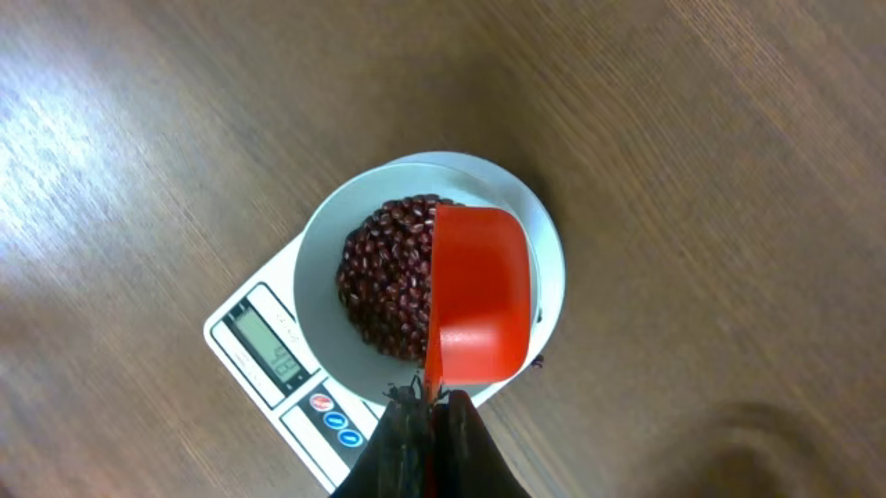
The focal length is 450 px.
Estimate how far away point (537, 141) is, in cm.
29.4
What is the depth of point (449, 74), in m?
0.298
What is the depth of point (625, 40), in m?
0.291
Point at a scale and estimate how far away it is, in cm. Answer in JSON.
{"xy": [324, 421], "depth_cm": 28.5}
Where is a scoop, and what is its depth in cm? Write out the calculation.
Pixel: (481, 292)
Edge pixels: (476, 383), (486, 208)
Apparent size = √((486 − 476)² + (383 − 208)²) = 175 px
Physical size ≈ 4.9 cm
Depth = focal length × physical size ÷ apparent size = 450 × 4.9 ÷ 175 = 12.6 cm
